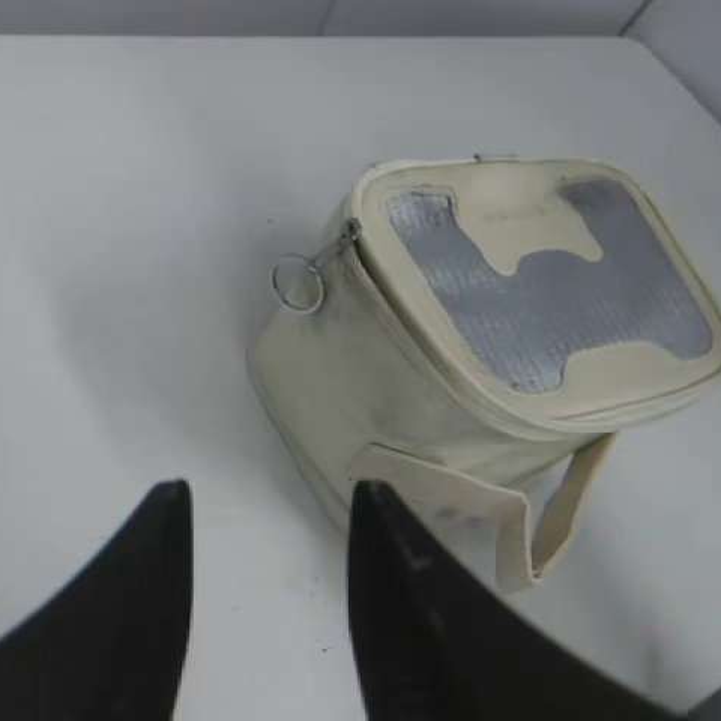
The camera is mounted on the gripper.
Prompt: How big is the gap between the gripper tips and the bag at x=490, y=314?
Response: Around 23.2 cm.

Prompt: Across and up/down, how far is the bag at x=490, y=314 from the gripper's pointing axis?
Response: Right by 9.9 cm, then down by 3.2 cm.

